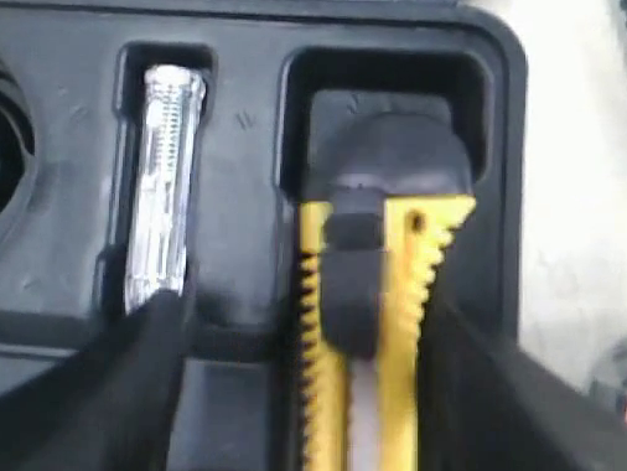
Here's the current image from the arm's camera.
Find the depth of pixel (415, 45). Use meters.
approx. 0.137 meters
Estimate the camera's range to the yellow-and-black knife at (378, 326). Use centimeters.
approx. 11.9 centimeters
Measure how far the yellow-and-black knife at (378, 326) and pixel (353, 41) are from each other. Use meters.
approx. 0.065 meters
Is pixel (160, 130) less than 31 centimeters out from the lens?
yes
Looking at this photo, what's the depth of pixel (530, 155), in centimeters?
approx. 15.9 centimeters
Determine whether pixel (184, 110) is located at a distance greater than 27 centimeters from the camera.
no
